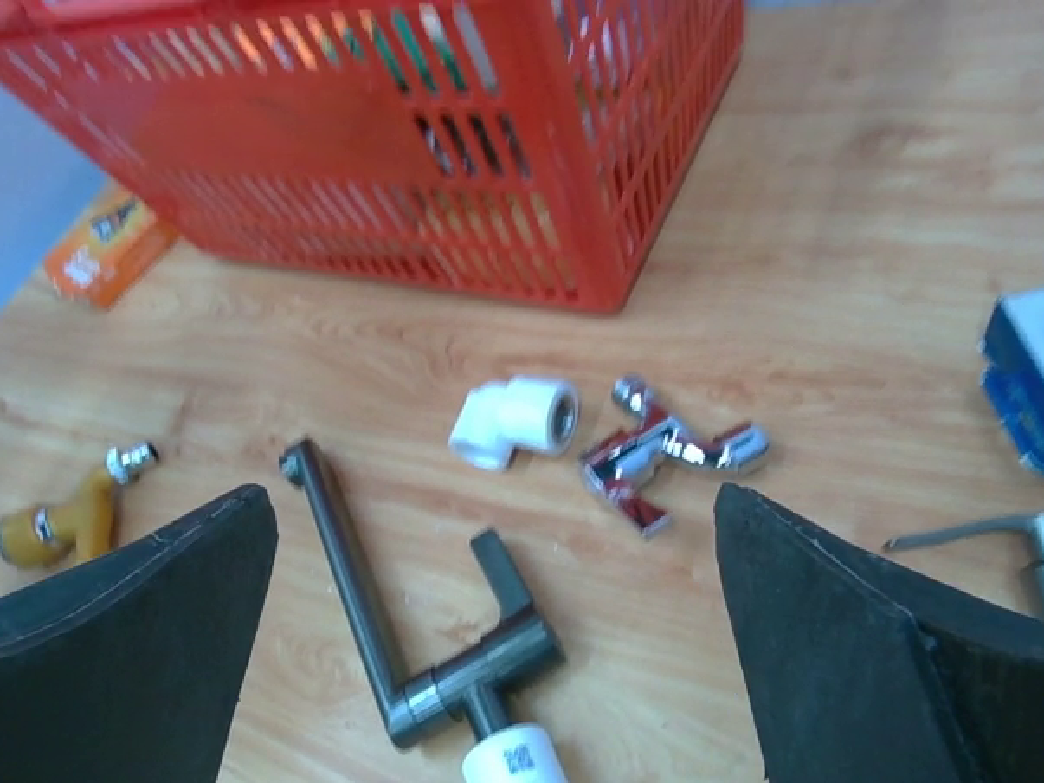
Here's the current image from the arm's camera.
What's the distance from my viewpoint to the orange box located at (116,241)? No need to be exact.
65 cm
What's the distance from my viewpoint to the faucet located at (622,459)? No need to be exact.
36 cm
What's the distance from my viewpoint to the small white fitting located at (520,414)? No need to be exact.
38 cm
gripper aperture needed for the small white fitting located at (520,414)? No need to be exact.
4 cm
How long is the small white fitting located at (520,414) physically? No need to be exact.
7 cm
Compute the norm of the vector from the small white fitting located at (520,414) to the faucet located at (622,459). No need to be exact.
6 cm
